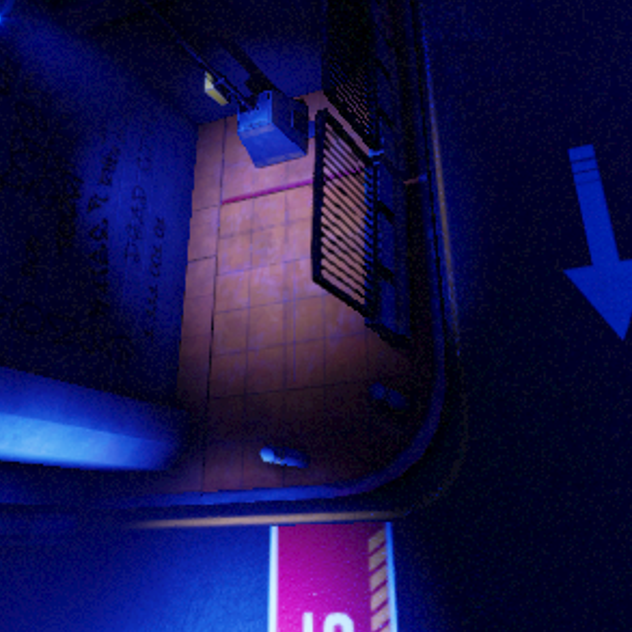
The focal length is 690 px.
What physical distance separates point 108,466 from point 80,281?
2807mm

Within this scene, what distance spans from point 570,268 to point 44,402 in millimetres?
7229

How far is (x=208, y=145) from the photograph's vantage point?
43.5ft

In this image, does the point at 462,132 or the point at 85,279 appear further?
the point at 462,132

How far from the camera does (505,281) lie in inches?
401

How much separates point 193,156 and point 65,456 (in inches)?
238

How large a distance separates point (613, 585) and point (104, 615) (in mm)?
7456

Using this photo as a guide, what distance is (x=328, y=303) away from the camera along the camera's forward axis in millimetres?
11186

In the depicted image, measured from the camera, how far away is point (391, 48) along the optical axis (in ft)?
37.6

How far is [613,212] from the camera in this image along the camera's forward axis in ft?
31.8

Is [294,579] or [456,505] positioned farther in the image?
[294,579]

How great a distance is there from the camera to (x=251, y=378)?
11485 mm

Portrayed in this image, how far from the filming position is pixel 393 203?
34.8ft

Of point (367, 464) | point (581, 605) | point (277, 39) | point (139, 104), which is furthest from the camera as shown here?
point (139, 104)

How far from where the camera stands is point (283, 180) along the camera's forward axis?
12227mm

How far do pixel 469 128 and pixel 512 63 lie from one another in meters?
1.36

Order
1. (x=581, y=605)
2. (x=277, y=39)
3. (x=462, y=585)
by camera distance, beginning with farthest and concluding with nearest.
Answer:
(x=277, y=39) → (x=462, y=585) → (x=581, y=605)

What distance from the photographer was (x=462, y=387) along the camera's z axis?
10118 mm

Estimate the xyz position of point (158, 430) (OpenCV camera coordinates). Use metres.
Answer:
(-2.36, 1.59, 11.08)

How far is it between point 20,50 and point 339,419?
7092mm

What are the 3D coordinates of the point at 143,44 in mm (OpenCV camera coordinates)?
(-2936, -4616, 11069)

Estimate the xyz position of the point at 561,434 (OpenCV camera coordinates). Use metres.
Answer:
(3.19, 1.43, 9.39)
